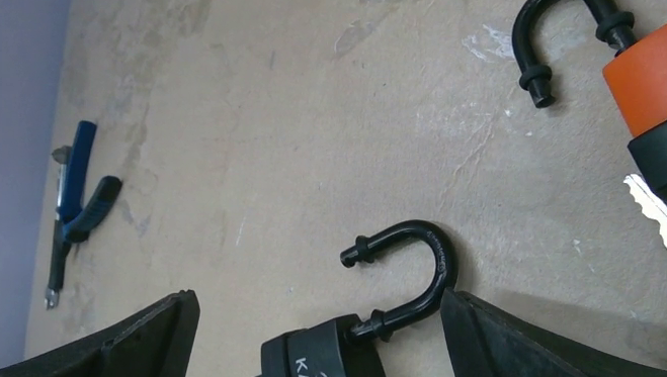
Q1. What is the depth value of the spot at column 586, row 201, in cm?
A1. Looks like 14.3 centimetres.

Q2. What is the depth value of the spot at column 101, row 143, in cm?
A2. Looks like 45.3 centimetres.

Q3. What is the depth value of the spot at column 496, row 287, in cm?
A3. Looks like 15.8 centimetres.

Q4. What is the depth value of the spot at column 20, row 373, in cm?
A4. Looks like 7.2 centimetres.

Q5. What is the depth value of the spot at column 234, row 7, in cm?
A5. Looks like 30.6 centimetres.

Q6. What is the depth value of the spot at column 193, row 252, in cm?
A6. Looks like 30.3 centimetres.

